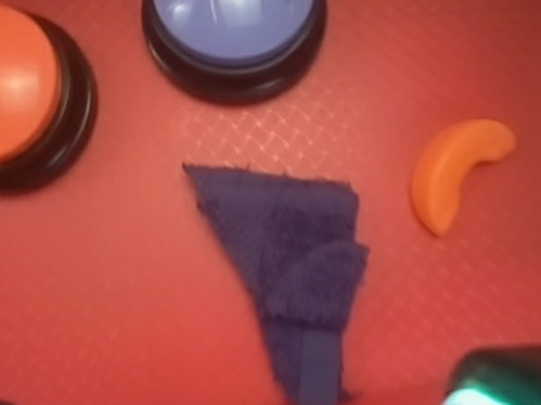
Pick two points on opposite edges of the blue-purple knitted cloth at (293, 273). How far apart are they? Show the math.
Physical span ≈ 5.5 cm
Edge pixels: (249, 294), (360, 243)
Apparent span = √((360 - 249)² + (294 - 243)²) = 122 px
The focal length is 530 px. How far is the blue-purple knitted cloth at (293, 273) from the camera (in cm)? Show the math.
Depth = focal length · physical span / apparent span = 530 · 5.5 / 122 = 23.9 cm
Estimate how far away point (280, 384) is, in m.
0.250
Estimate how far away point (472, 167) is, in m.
0.259
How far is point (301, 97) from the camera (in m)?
0.260
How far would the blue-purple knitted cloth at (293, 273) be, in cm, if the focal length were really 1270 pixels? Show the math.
Depth = focal length · physical span / apparent span = 1270 · 5.5 / 122 = 57.3 cm
